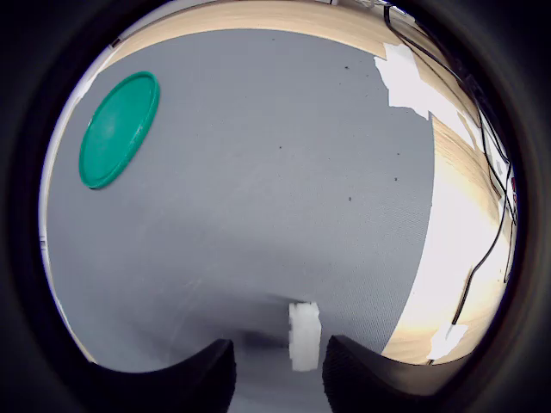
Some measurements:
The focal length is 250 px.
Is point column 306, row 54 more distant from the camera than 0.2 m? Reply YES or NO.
NO
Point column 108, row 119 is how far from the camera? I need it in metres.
About 0.105 m
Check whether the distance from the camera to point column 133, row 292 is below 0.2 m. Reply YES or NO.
YES
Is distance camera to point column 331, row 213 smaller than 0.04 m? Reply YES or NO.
NO
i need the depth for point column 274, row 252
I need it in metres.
About 0.099 m
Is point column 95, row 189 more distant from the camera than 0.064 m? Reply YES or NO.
YES
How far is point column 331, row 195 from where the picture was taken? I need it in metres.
About 0.100 m
